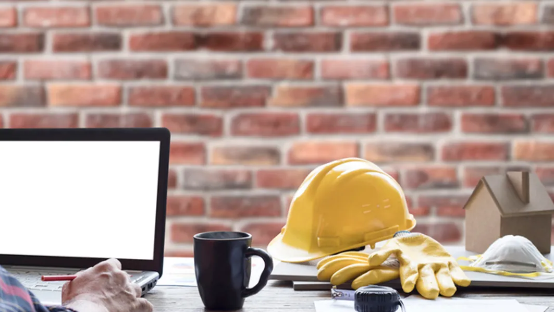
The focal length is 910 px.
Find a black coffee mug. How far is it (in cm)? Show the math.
Location: (226, 268)
Edge pixels: (222, 231), (231, 309)
Span in pixels = √((231 - 222)² + (309 - 231)²) = 79 px
True span ≈ 11.2 cm
Distance from the camera = focal length · true span / span in pixels = 910 · 11.2 / 79 = 129.0 cm
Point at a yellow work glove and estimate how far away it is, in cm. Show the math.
Location: (422, 265)
Edge pixels: (384, 245), (467, 285)
Span in pixels = √((467 - 384)² + (285 - 245)²) = 92 px
True span ≈ 14.3 cm
Distance from the camera = focal length · true span / span in pixels = 910 · 14.3 / 92 = 141.4 cm
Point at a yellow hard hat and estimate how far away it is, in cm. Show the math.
Location: (342, 212)
Edge pixels: (267, 248), (399, 186)
Span in pixels = √((399 - 267)² + (248 - 186)²) = 146 px
True span ≈ 25.4 cm
Distance from the camera = focal length · true span / span in pixels = 910 · 25.4 / 146 = 158.3 cm
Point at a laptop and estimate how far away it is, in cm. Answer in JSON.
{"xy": [68, 201], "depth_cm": 149.2}
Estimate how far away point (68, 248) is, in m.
1.475
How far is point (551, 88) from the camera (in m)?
2.016
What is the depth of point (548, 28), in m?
2.015
